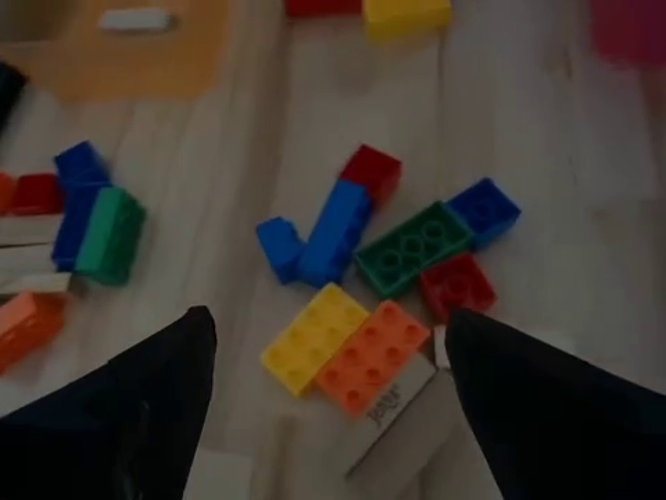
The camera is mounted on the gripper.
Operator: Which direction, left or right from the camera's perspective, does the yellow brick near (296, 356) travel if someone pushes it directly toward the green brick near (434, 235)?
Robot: Right
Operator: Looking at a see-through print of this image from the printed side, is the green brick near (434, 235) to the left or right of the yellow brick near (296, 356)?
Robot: Right
